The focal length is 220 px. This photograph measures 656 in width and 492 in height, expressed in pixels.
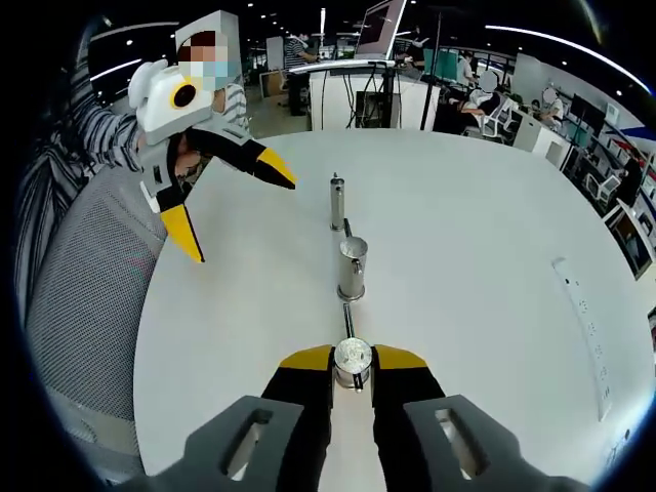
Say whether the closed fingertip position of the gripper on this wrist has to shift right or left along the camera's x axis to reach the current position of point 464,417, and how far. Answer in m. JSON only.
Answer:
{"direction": "right", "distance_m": 0.033}

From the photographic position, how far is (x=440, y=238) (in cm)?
24.1

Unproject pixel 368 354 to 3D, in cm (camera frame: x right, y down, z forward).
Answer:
(1.4, 5.2, 10.2)

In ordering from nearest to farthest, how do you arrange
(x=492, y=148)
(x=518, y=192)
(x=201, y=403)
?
(x=201, y=403), (x=518, y=192), (x=492, y=148)

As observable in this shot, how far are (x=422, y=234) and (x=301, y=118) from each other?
327.6 centimetres

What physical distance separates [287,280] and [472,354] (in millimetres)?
190

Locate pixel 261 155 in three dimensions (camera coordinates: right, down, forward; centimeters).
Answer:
(-7.5, -9.1, 18.1)

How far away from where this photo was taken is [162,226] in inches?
10.03

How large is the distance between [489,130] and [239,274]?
2.664 metres

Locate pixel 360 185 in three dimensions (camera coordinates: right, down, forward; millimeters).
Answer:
(28, -97, 306)

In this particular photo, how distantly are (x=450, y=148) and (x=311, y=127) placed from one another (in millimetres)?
2555

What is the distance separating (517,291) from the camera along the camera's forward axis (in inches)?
7.50

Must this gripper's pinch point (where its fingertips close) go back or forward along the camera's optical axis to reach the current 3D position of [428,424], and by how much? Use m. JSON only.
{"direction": "back", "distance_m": 0.083}

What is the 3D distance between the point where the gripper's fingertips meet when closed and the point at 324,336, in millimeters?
51

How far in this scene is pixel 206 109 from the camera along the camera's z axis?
144mm

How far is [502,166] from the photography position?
0.395 metres

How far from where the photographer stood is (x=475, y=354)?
0.505 ft

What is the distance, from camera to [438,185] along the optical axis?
1.031 ft

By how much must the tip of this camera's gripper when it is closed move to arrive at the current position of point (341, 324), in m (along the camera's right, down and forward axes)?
(-0.003, 0.001, 0.053)

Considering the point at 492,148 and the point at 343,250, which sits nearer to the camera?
the point at 343,250

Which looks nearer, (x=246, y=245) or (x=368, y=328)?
(x=368, y=328)

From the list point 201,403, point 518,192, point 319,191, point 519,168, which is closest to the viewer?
point 201,403

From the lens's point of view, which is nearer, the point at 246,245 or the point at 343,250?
the point at 343,250

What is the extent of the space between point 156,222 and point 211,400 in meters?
0.273

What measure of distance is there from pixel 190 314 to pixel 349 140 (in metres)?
0.414

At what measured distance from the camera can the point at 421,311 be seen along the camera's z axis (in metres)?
0.185

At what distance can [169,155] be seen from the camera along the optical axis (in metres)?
0.133
